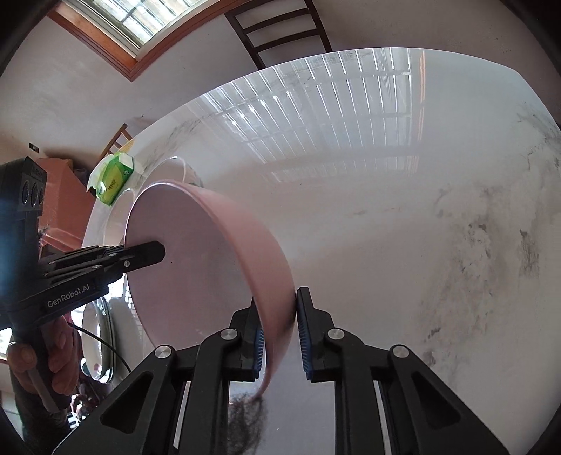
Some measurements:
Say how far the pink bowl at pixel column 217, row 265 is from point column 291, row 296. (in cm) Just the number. 8.5
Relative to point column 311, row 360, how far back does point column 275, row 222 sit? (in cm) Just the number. 15.5
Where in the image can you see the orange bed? no orange bed visible
